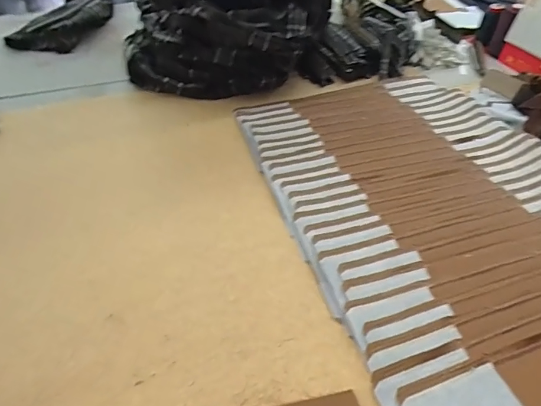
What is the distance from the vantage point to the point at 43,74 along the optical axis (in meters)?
0.82

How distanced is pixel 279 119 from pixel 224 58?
142 millimetres

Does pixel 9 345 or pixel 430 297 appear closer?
pixel 9 345

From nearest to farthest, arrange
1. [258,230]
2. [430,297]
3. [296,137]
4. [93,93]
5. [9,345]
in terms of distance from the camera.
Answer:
1. [9,345]
2. [430,297]
3. [258,230]
4. [296,137]
5. [93,93]

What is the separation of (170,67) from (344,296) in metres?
0.51

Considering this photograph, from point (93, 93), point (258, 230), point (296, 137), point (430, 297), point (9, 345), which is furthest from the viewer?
point (93, 93)

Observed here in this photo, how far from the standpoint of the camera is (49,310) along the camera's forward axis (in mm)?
478

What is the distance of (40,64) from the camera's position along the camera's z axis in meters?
0.82

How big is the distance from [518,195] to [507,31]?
46.7 cm

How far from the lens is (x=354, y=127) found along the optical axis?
0.72m

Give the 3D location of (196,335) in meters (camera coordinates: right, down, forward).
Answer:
(-0.077, 0.140, 0.459)

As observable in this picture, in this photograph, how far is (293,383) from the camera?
0.43 metres

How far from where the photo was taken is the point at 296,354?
45.2 cm

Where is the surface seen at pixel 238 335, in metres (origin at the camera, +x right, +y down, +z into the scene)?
(-0.034, 0.141, 0.464)

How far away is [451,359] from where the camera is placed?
439 mm

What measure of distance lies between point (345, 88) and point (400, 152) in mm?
228

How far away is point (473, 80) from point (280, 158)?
0.47 metres

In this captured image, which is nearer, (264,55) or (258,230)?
(258,230)

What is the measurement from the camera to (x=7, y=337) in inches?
17.82

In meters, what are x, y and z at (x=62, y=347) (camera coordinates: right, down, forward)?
(-0.214, 0.148, 0.449)

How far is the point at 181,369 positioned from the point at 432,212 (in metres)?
0.39

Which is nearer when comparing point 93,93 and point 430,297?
point 430,297

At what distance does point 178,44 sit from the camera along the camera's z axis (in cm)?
72.9
